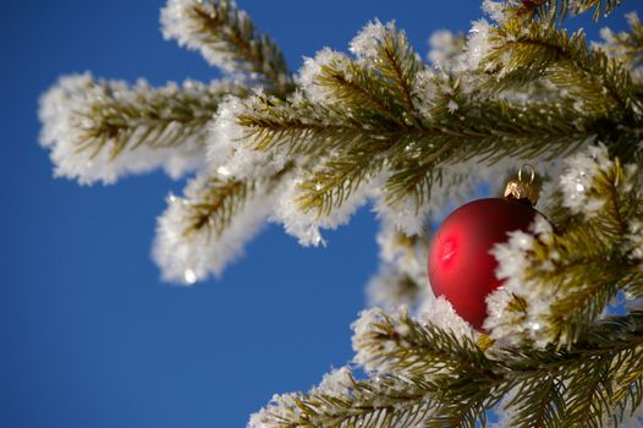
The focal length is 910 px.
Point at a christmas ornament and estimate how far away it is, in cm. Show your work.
Pixel: (474, 245)
Opposite edges: (448, 300), (526, 165)
Size in pixels = √((526 - 448)² + (300 - 165)²) = 156 px
Real size ≈ 6.5 cm
Depth = focal length · real size / size in pixels = 910 · 6.5 / 156 = 37.9 cm
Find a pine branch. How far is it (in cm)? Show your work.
Pixel: (407, 143)
Opposite edges: (253, 147), (602, 125)
Size in pixels = √((602 - 253)² + (147 - 125)²) = 350 px
Real size ≈ 15.7 cm
Depth = focal length · real size / size in pixels = 910 · 15.7 / 350 = 40.8 cm
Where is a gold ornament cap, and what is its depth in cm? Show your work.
Pixel: (523, 187)
Opposite edges: (520, 199), (531, 165)
Size in pixels = √((531 - 520)² + (199 - 165)²) = 36 px
Real size ≈ 1.6 cm
Depth = focal length · real size / size in pixels = 910 · 1.6 / 36 = 40.4 cm
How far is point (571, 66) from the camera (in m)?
0.389
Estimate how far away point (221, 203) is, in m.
0.499
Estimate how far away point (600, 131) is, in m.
0.410
